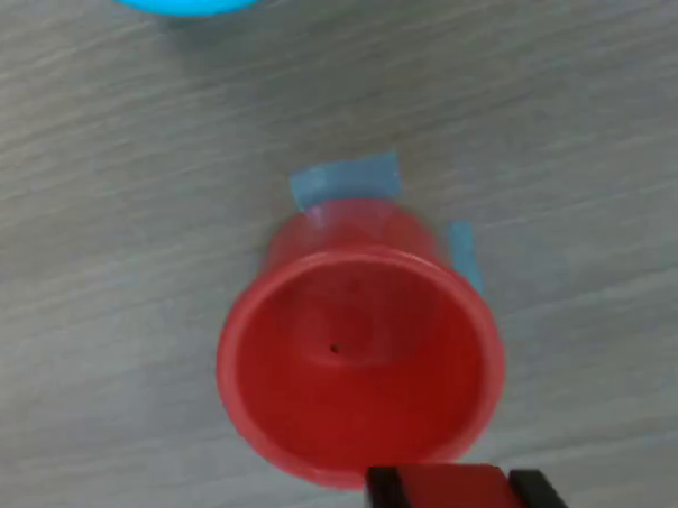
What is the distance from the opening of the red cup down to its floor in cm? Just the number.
7
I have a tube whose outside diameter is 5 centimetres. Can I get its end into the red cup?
yes
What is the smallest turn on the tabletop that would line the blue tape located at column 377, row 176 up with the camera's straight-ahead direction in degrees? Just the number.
82
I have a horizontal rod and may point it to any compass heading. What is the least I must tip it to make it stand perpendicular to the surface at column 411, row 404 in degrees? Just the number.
5
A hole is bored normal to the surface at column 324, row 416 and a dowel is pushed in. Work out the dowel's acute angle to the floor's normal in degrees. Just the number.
82
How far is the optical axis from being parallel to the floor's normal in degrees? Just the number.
23
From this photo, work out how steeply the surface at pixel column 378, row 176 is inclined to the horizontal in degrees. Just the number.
1
